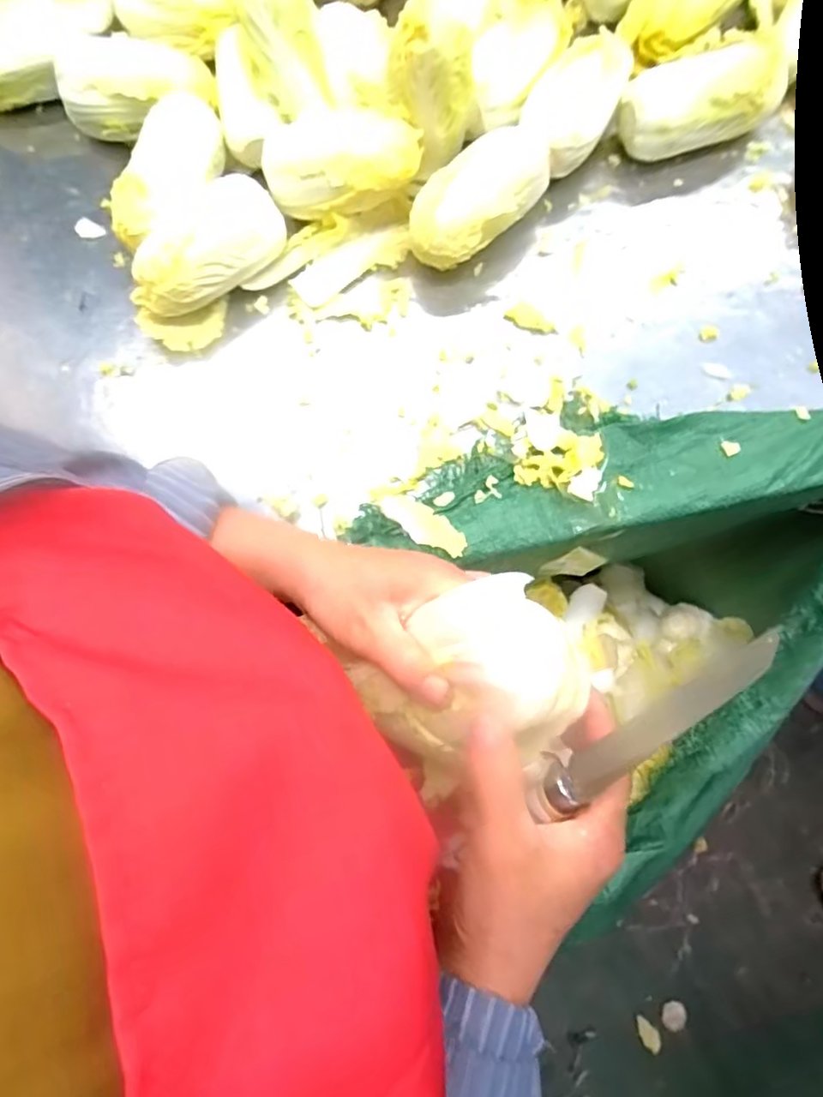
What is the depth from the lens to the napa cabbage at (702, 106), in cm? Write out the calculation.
Opposite edges: (616, 129), (788, 72)
Actual size parallel to the image plane ≈ 16.6 cm
Size in pixels = √((788 − 616)² + (129 − 72)²) = 181 px
Focal length ≈ 610 px
Depth = focal length × actual size / size in pixels = 610 × 16.6 / 181 = 55.9 cm
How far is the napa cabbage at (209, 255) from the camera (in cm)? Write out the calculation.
Opposite edges: (136, 299), (276, 205)
Actual size parallel to the image plane ≈ 14.2 cm
Size in pixels = √((276 − 136)² + (299 − 205)²) = 169 px
Depth = focal length × actual size / size in pixels = 610 × 14.2 / 169 = 51.3 cm
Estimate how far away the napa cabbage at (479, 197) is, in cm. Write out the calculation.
Opposite edges: (410, 251), (545, 142)
Actual size parallel to the image plane ≈ 15.0 cm
Size in pixels = √((545 − 410)² + (251 − 142)²) = 174 px
Depth = focal length × actual size / size in pixels = 610 × 15.0 / 174 = 52.6 cm
